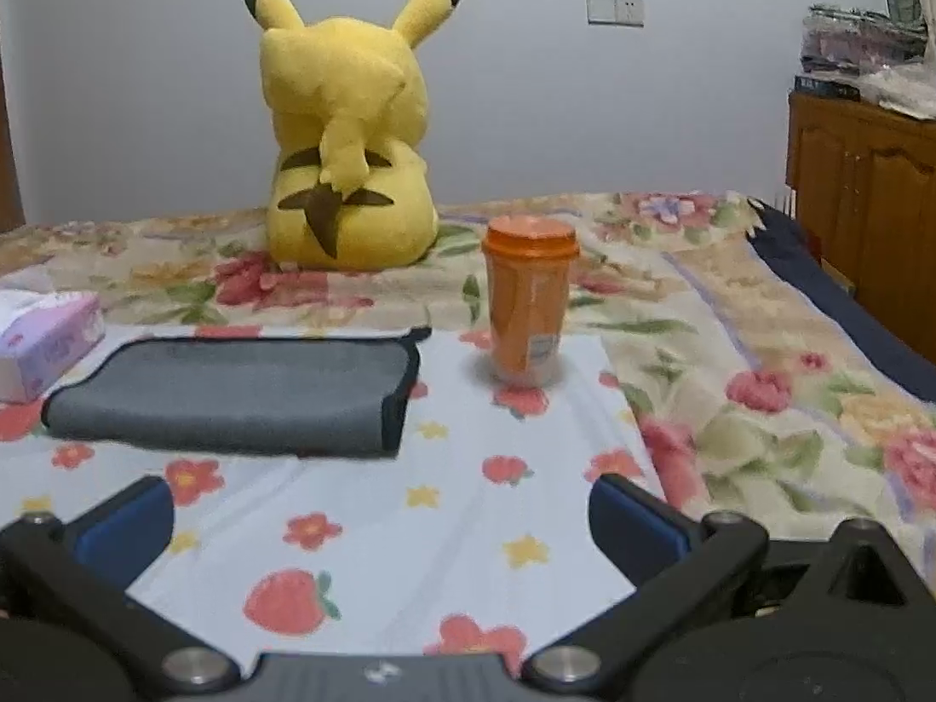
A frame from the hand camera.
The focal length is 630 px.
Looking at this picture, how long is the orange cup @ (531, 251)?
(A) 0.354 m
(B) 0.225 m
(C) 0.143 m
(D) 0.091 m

(C) 0.143 m

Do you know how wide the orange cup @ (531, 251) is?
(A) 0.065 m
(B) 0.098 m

(A) 0.065 m

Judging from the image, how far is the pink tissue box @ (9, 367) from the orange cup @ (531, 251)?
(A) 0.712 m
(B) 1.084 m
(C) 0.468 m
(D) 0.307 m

(C) 0.468 m

